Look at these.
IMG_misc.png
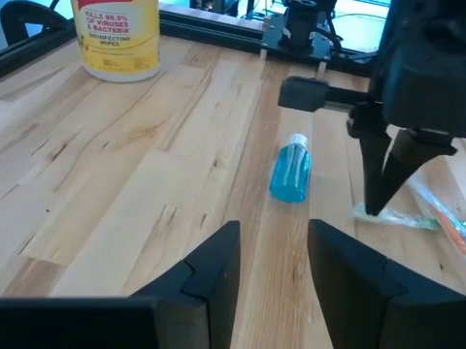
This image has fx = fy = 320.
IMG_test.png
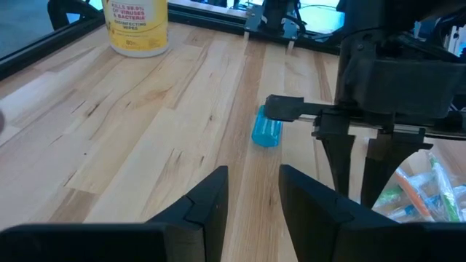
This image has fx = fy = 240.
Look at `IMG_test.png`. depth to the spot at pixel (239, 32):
564mm
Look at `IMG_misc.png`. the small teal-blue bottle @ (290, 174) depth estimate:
307mm
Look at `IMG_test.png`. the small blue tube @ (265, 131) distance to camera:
301mm
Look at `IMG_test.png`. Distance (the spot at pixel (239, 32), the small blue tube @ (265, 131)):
355mm
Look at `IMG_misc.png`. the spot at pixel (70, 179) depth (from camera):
296mm
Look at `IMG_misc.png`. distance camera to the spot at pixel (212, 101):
430mm
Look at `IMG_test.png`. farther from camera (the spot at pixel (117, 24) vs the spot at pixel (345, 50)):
the spot at pixel (117, 24)
